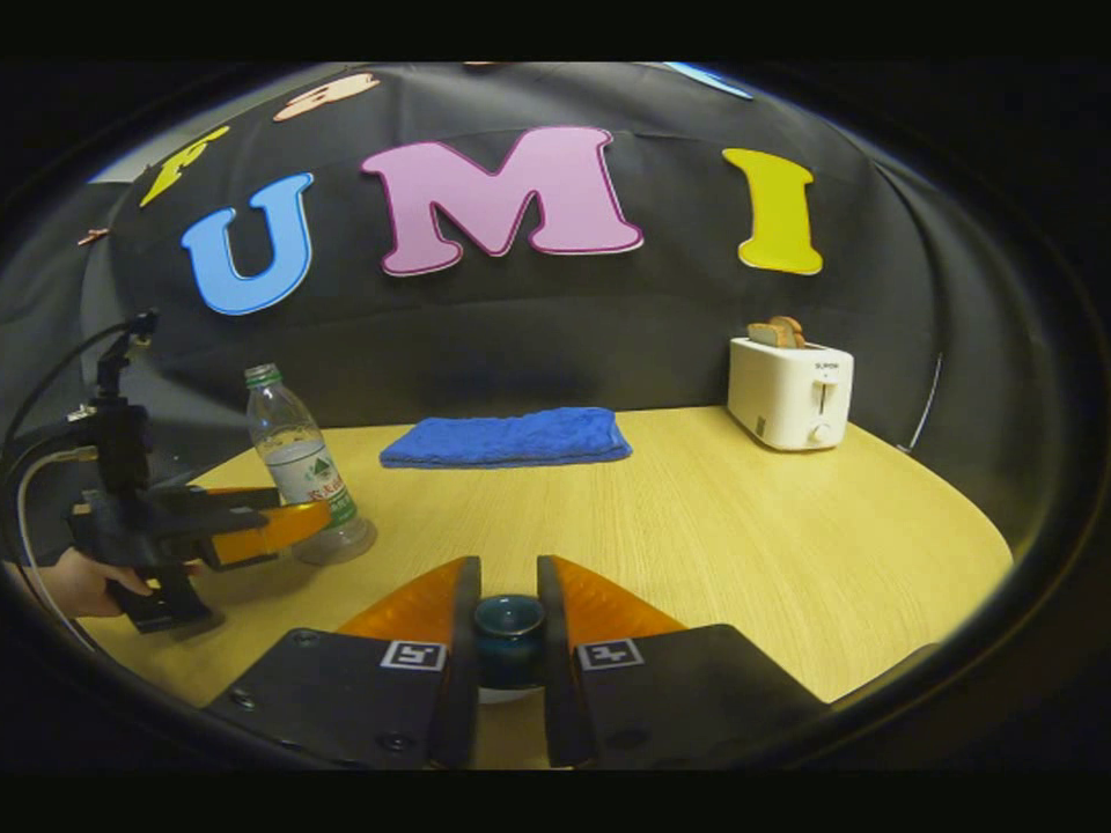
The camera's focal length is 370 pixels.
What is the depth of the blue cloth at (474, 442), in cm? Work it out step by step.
Actual span ≈ 35.6 cm
Edge pixels: (386, 449), (619, 431)
Span in the image = √((619 - 386)² + (449 - 431)²) = 234 px
Distance = focal length × actual span / span in the image = 370 × 35.6 / 234 = 56.3 cm
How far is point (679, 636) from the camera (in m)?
0.071
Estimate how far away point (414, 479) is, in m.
0.496
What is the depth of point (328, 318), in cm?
58.4
